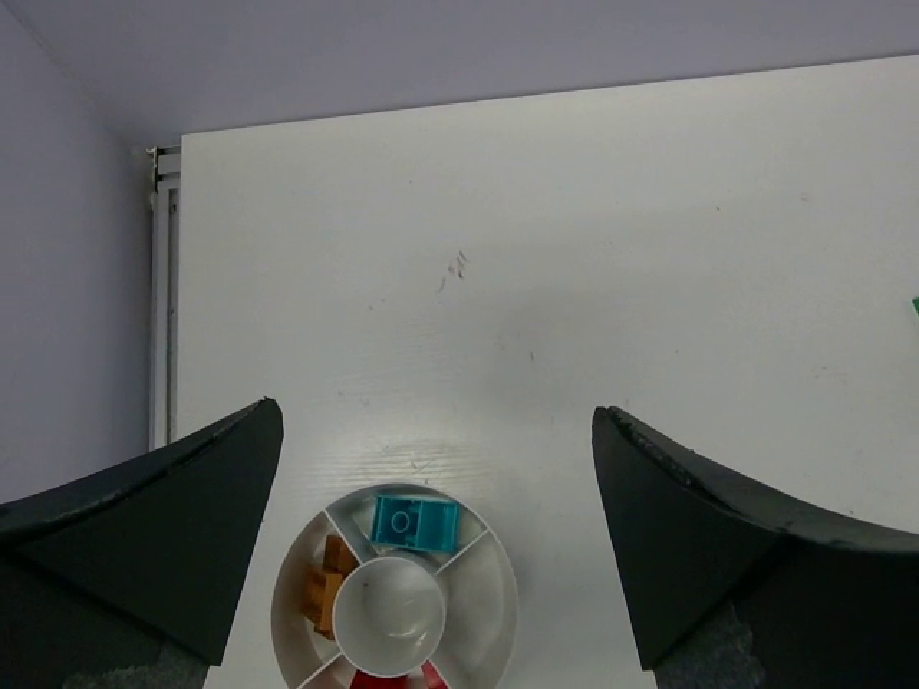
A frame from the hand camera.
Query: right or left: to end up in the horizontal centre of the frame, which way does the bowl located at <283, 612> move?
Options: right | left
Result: right
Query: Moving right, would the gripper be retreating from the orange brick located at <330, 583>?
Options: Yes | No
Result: Yes
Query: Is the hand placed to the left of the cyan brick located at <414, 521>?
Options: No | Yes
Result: No
